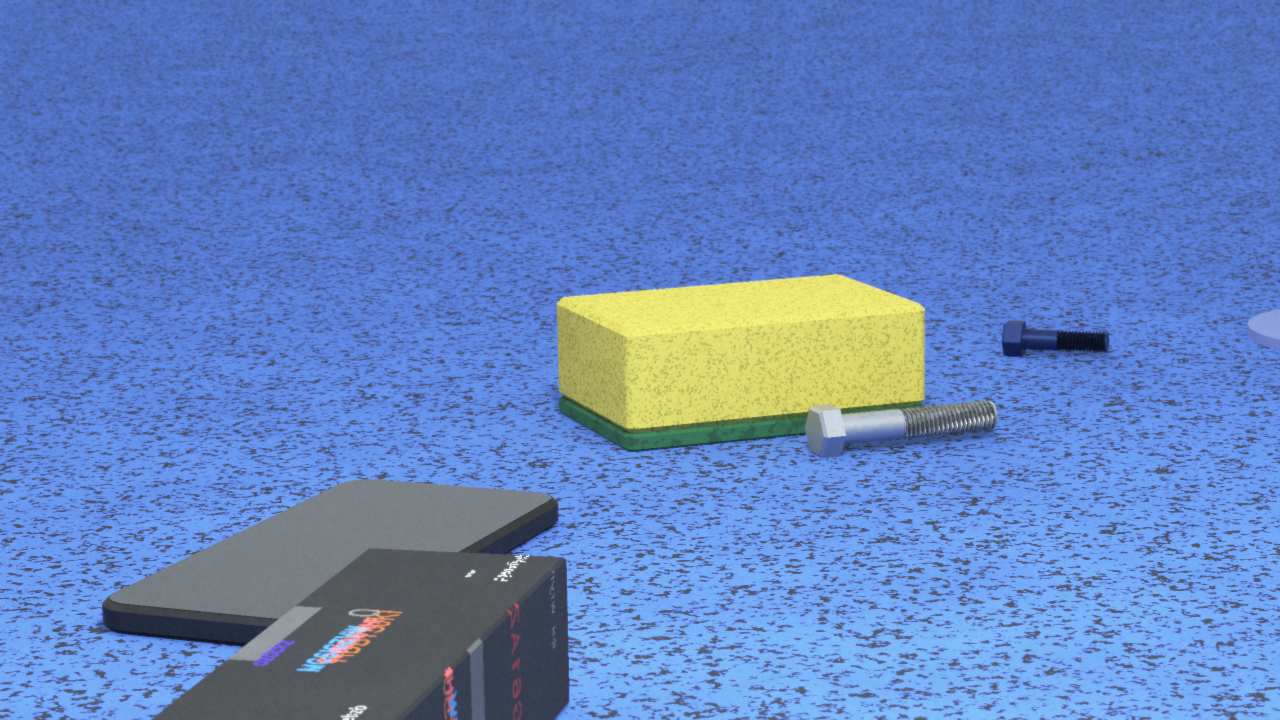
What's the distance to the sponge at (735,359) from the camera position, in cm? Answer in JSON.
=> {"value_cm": 102.6}
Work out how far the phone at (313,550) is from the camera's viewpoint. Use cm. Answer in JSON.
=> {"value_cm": 87.0}
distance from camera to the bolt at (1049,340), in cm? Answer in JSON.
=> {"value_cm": 116.0}
